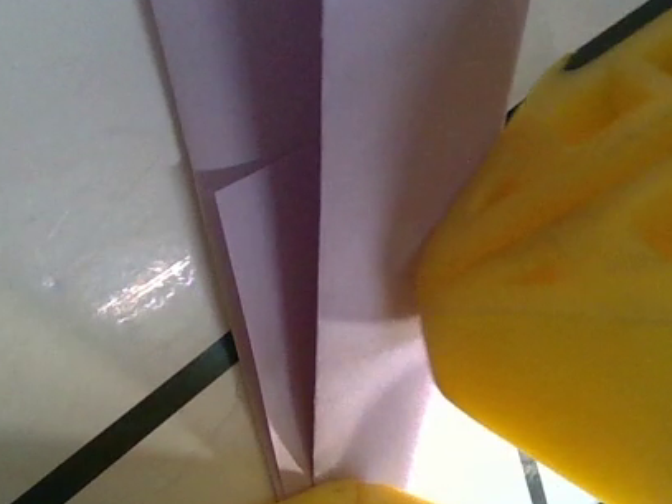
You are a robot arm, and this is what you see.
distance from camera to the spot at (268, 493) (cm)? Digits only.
8
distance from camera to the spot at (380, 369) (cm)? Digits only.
9
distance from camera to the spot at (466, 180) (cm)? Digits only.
8
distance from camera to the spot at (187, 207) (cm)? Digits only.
7
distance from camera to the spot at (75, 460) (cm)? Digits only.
7
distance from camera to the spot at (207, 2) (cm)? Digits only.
7
